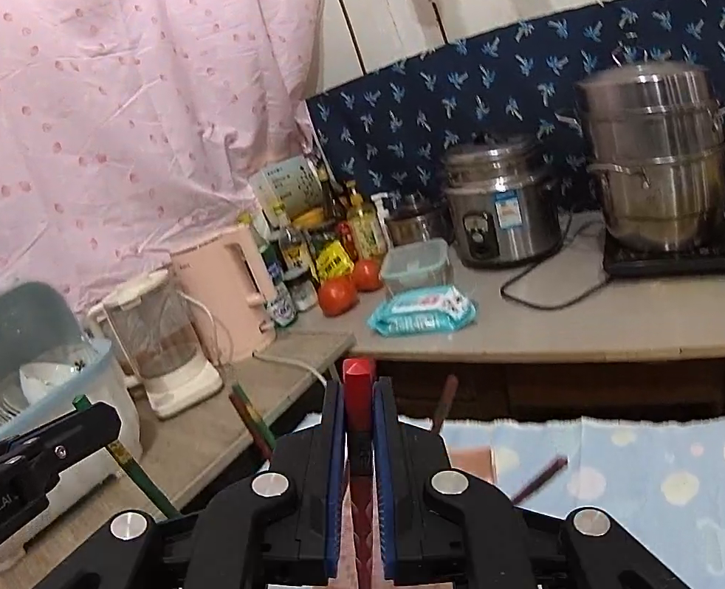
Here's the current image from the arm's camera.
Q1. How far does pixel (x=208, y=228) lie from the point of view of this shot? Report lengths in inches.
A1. Roughly 42.0 inches from the viewpoint.

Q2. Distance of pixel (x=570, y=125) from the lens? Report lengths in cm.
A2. About 99.2 centimeters from the camera.

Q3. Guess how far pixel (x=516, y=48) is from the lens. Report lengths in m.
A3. The camera is 0.959 meters from pixel (x=516, y=48).

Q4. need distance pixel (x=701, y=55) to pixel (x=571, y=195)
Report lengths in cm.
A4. Somewhere around 51.9 centimeters.

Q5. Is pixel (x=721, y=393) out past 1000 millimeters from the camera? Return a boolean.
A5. False

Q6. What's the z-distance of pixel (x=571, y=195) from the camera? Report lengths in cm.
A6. Its depth is about 109.2 centimeters.

